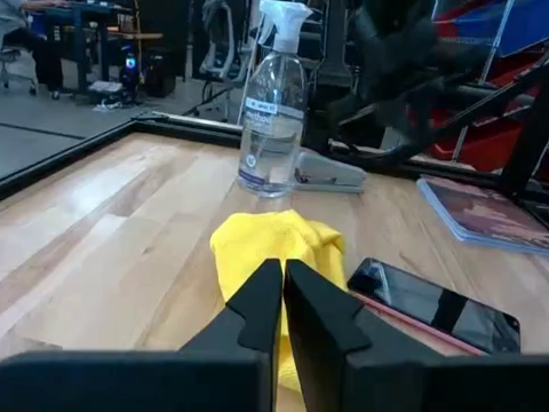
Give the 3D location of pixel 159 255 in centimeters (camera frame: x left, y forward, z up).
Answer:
(12.6, 39.7, -5.4)

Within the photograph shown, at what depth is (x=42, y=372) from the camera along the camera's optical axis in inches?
1.32

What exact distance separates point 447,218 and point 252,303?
59.0 centimetres

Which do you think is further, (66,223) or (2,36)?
(2,36)

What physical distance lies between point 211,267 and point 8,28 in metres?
5.048

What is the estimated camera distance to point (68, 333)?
28.0 centimetres

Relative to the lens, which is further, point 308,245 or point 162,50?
point 162,50

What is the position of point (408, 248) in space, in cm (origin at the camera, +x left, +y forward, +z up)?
(-17.6, 50.0, -5.7)

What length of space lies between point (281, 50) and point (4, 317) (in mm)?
432

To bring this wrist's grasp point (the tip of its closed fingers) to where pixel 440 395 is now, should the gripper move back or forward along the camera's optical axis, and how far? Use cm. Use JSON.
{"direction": "back", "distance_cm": 7.3}

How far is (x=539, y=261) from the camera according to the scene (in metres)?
0.523

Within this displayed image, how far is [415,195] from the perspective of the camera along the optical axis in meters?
0.690

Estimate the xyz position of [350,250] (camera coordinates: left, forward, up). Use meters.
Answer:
(-0.094, 0.472, -0.055)

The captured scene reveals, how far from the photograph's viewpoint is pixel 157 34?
4.093 meters

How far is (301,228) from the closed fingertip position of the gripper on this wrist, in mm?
273

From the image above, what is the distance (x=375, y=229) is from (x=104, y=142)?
0.517 metres

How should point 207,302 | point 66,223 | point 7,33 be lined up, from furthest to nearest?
point 7,33 → point 66,223 → point 207,302

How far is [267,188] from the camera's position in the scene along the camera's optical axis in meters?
0.565

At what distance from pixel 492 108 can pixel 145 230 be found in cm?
67.4

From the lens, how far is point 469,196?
701 mm

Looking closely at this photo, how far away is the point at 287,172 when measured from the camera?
565 mm

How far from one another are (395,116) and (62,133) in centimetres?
346.8

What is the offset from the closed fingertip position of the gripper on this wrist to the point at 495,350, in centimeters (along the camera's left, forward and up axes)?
(-19.2, 22.6, -10.7)

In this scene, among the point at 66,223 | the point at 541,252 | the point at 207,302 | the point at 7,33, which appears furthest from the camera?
the point at 7,33

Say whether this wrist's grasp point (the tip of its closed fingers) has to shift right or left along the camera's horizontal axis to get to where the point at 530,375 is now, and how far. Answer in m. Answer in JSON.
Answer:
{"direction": "right", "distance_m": 0.022}

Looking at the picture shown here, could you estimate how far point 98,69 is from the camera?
4.176 metres

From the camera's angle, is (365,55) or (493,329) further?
(365,55)
